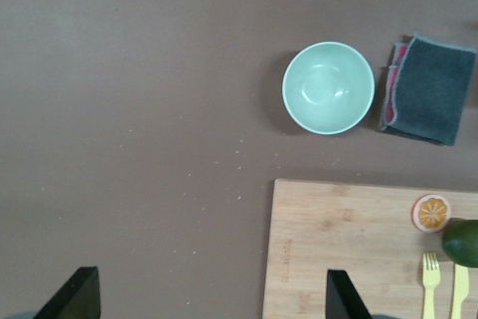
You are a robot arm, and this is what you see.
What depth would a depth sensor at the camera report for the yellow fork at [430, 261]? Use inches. 22.2 inches
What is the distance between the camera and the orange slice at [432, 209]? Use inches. 21.9 inches
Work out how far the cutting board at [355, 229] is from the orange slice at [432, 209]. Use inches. 4.6 inches
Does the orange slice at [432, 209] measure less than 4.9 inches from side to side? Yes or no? Yes
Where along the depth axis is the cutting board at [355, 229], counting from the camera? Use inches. 22.2 inches
